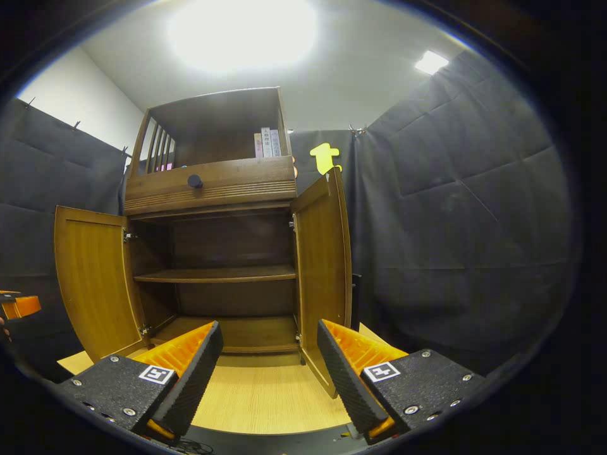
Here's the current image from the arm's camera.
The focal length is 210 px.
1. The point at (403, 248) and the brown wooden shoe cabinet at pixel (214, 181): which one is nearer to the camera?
the brown wooden shoe cabinet at pixel (214, 181)
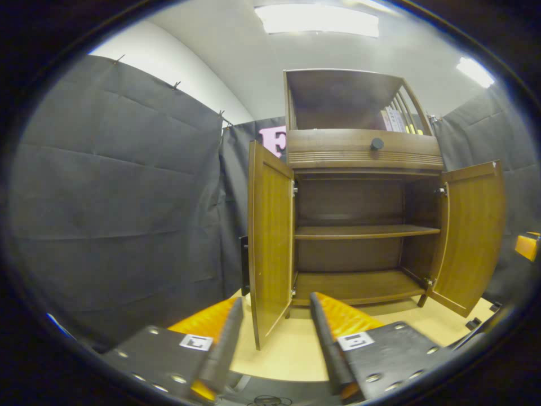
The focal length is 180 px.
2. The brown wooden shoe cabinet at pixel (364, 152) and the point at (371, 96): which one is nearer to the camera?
the brown wooden shoe cabinet at pixel (364, 152)
